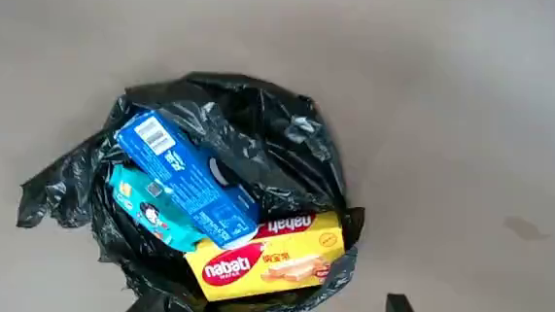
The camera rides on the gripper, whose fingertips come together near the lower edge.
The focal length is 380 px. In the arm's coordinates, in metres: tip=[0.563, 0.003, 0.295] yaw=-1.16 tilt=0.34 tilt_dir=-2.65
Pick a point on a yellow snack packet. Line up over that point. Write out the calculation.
Yellow snack packet: pixel (287, 264)
Spot straight below the gripper: (285, 111)
Gap right in the image ≈ -0.003 m
Gap up in the image ≈ -0.206 m
Image right, in the arm's axes = (cos(yaw), sin(yaw)) = (cos(-1.16), sin(-1.16)) = (0.399, -0.917)
Image up, in the arm's axes = (-sin(yaw), cos(yaw)) = (0.917, 0.399)
Move = gap right * image right + gap up * image up = -0.003 * (0.399, -0.917) + (-0.206) * (0.917, 0.399) = (-0.190, -0.079) m
New position = tip + move = (0.563, 0.003) + (-0.190, -0.079) = (0.373, -0.076) m
Length of the move = sqrt((-0.190)^2 + (-0.079)^2) = 0.206 m
Lined up before moving (within 0.02 m)? 0.206 >= 0.02, so no
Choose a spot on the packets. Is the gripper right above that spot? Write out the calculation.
Packets: pixel (267, 258)
Spot straight below the gripper: (285, 111)
Gap right in the image ≈ -0.028 m
Gap up in the image ≈ -0.195 m
Image right, in the arm's axes = (cos(yaw), sin(yaw)) = (cos(-1.16), sin(-1.16)) = (0.399, -0.917)
Image up, in the arm's axes = (-sin(yaw), cos(yaw)) = (0.917, 0.399)
Move = gap right * image right + gap up * image up = -0.028 * (0.399, -0.917) + (-0.195) * (0.917, 0.399) = (-0.190, -0.052) m
New position = tip + move = (0.563, 0.003) + (-0.190, -0.052) = (0.373, -0.049) m
Length of the move = sqrt((-0.190)^2 + (-0.052)^2) = 0.197 m
Lined up (within 0.02 m)? 0.197 >= 0.02, so no
